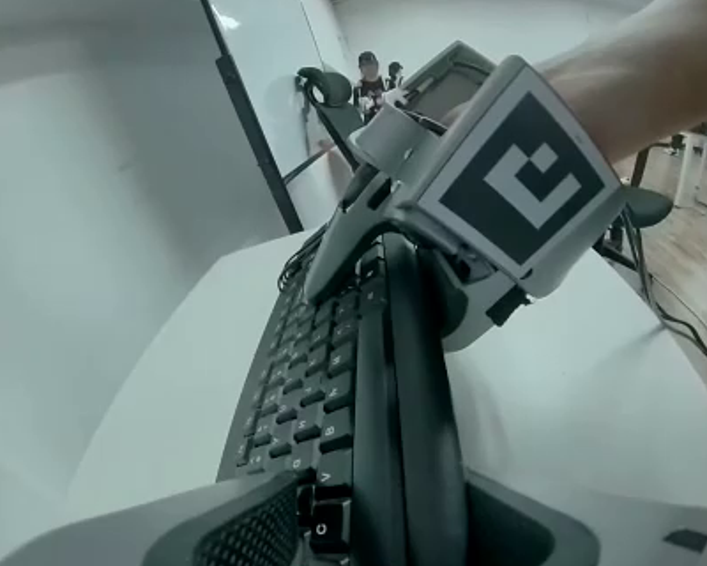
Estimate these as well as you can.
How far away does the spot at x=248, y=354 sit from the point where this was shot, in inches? around 10.3 in
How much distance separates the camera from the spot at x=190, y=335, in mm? around 333 mm
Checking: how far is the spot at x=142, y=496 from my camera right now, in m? around 0.147 m
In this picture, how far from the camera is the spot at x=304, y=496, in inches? around 3.5 in
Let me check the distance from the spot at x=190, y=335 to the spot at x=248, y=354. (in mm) around 136 mm
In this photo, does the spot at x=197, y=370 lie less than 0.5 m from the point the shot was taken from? yes
